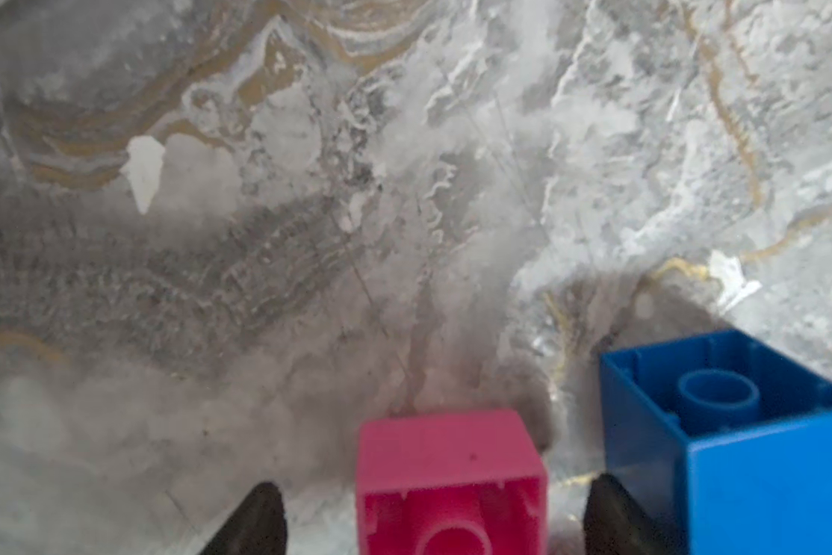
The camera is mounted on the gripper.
Pushing the blue brick @ (742, 456) from its right side in the image, would it travel toward the middle or the edge of the photo?
Options: the edge | the middle
Answer:
the middle
Which edge of the image, right or left, should be trimmed inward to remove the pink brick @ (452, 521) while keeping the blue brick @ (742, 456)?
Options: left | right
Answer:
left
